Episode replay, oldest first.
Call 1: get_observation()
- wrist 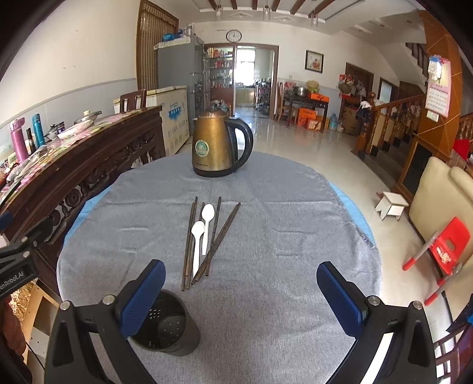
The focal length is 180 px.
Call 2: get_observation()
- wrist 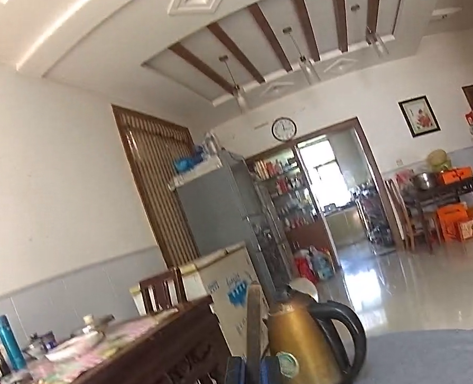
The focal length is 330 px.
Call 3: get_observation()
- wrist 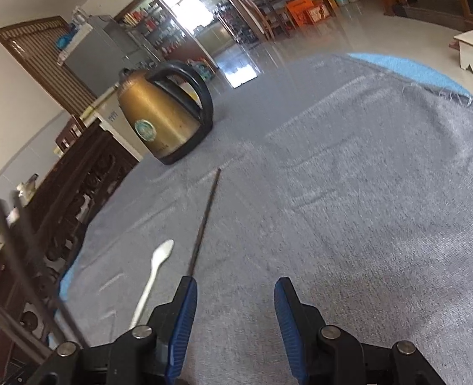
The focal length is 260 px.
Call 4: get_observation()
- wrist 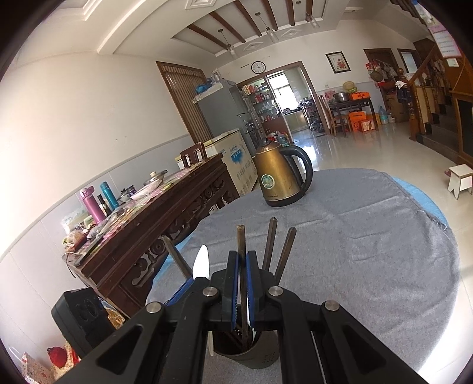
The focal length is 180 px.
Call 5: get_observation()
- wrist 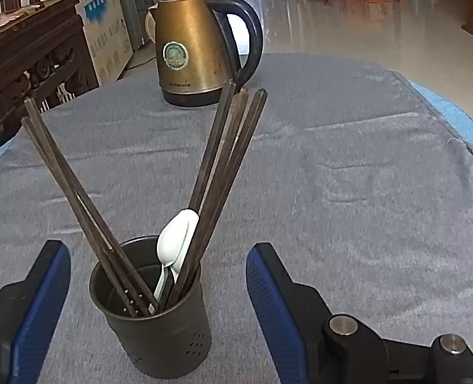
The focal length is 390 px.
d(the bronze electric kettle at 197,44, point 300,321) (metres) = 0.634
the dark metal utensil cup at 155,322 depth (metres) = 0.248
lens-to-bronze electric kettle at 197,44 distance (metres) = 0.647
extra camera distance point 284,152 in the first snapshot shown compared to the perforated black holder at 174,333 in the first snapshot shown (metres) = 2.209
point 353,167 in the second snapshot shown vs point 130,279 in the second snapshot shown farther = point 353,167 in the second snapshot shown
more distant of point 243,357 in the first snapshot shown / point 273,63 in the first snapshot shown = point 273,63 in the first snapshot shown
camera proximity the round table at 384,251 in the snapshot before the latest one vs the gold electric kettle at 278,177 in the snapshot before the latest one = round table
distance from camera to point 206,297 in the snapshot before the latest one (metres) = 0.076
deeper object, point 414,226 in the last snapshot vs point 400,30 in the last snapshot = point 400,30 in the last snapshot
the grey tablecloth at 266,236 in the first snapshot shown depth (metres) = 0.398
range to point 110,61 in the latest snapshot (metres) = 2.369
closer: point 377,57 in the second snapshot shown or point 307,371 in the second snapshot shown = point 307,371 in the second snapshot shown
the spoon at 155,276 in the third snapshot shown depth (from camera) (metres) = 0.330
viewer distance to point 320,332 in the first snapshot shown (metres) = 0.229
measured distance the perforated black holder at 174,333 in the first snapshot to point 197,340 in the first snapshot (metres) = 0.047
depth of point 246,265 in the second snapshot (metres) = 2.705
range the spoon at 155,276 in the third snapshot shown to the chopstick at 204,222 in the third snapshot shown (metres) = 0.102
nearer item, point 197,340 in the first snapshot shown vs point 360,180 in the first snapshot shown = point 197,340 in the first snapshot shown
